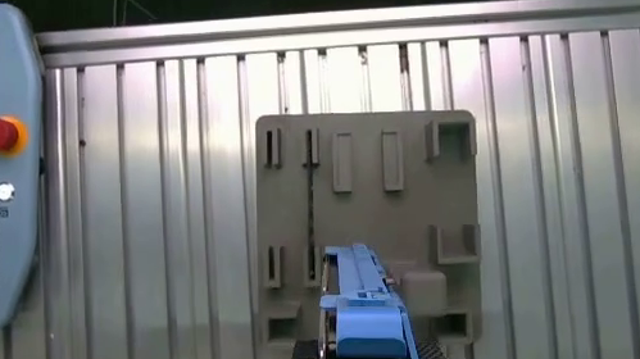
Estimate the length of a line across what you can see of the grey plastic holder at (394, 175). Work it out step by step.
Actual span: about 20.0 cm
Edge pixels: (258, 230), (478, 226)
Span in the image = sqrt((478 - 258)^2 + (230 - 226)^2) = 220 px
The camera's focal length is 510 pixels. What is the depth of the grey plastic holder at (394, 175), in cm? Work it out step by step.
Depth = focal length * actual span / span in the image = 510 * 20.0 / 220 = 46.4 cm
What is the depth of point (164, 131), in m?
0.497
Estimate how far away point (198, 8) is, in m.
1.368
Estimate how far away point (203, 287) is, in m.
0.483
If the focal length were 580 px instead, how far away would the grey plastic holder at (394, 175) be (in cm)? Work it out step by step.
Depth = focal length * actual span / span in the image = 580 * 20.0 / 220 = 52.7 cm
